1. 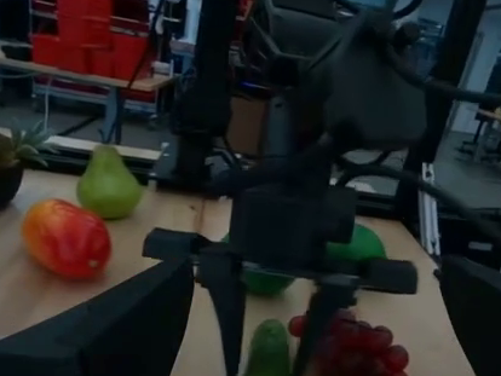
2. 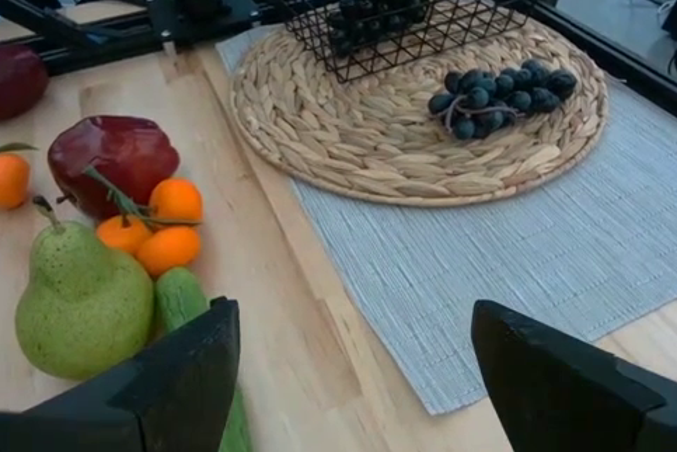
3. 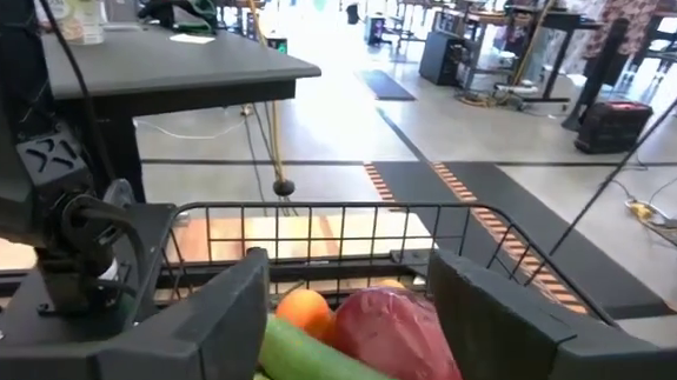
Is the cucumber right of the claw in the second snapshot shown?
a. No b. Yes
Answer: a. No
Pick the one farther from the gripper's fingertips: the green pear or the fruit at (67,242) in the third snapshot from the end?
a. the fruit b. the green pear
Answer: b. the green pear
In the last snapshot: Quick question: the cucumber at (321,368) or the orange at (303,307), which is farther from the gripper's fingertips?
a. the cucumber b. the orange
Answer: b. the orange
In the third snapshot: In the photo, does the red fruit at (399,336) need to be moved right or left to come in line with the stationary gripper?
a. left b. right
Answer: a. left
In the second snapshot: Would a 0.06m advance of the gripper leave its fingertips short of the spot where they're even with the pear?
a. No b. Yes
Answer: b. Yes
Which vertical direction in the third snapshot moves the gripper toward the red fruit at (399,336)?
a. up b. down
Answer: b. down
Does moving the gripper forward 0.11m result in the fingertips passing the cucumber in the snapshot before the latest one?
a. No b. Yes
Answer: a. No
